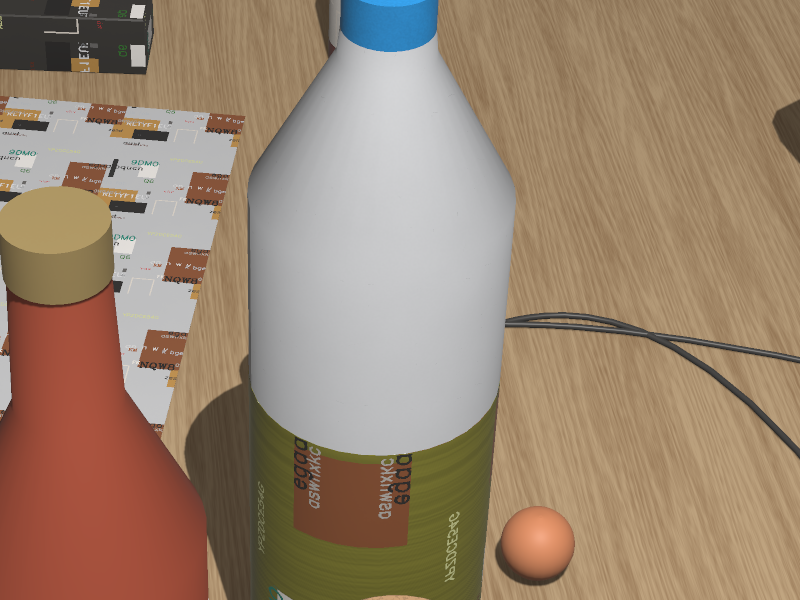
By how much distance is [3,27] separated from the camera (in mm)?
1147

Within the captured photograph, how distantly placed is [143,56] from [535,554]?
0.427m

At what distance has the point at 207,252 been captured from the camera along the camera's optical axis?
104.3cm

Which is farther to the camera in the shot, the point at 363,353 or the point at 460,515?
the point at 460,515

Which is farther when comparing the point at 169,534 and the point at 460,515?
the point at 460,515

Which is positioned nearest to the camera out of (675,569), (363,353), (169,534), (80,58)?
(169,534)

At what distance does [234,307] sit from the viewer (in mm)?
1011

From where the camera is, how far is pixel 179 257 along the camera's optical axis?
3.410ft

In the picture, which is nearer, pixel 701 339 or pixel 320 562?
pixel 320 562

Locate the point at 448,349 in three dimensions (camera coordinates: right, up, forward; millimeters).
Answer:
(16, -16, 688)

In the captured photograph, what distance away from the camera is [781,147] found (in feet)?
3.720

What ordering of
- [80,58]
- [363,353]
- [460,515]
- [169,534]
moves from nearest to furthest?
[169,534] → [363,353] → [460,515] → [80,58]

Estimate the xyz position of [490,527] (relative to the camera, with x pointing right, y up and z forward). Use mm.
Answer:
(39, -97, 903)

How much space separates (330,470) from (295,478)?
17 millimetres

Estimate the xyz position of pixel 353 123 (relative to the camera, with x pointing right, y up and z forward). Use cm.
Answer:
(-1.4, 5.4, 65.3)

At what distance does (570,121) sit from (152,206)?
0.235 m

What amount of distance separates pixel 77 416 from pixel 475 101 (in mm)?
603

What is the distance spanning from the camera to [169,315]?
1.004 metres

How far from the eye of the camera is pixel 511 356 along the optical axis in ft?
3.251

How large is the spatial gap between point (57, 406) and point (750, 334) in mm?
501

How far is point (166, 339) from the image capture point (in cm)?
99.0

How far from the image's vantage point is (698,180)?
43.59 inches

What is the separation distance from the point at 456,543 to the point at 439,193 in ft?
0.497
